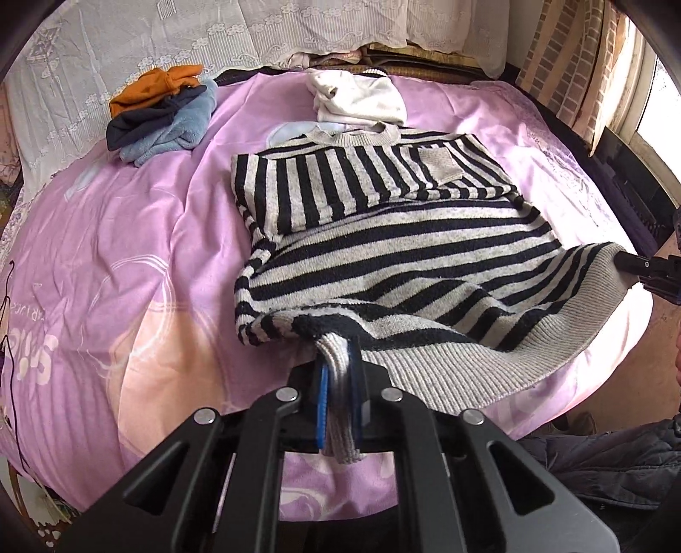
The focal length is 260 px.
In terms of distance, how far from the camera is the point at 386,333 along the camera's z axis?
0.491 feet

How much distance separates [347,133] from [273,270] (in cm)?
27.2

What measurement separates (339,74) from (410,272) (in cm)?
51.7

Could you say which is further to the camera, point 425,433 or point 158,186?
point 158,186

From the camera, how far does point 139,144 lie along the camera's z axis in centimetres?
33.2

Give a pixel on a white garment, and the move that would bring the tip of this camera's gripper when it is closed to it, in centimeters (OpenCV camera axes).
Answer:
(358,100), offset (3.9, -37.0, 27.6)

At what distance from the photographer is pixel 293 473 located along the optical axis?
15.3cm

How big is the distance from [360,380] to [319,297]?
14.3 cm

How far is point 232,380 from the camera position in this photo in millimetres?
183

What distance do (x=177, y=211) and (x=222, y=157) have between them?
12.7cm

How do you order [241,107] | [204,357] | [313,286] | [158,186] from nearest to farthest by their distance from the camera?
[204,357]
[313,286]
[158,186]
[241,107]

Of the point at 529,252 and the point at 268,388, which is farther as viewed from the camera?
the point at 529,252

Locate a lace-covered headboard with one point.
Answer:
(128, 43)

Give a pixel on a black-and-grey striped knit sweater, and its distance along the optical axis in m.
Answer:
(383, 238), 0.250 m

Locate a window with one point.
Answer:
(656,106)

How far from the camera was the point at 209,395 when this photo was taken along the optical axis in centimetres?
17.8

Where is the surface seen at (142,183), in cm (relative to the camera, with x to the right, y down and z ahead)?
(-31.7, -15.6, 31.8)

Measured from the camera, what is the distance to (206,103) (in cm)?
39.9

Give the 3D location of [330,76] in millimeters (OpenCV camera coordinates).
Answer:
(-14, -440, 440)

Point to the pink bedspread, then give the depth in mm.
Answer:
(128, 255), 239 mm

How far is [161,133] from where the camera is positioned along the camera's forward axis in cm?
34.3

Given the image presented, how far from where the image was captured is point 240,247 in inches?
10.09
